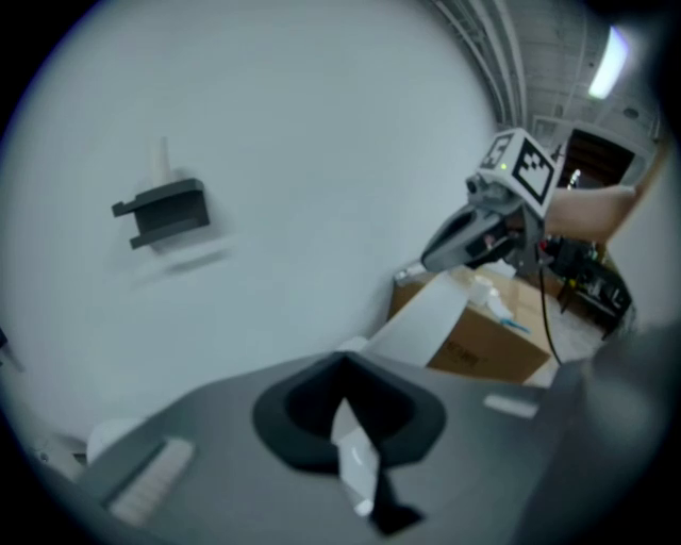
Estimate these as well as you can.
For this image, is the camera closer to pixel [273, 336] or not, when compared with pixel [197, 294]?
no
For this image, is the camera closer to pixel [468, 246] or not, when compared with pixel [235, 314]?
yes
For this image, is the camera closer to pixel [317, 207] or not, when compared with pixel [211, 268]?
no
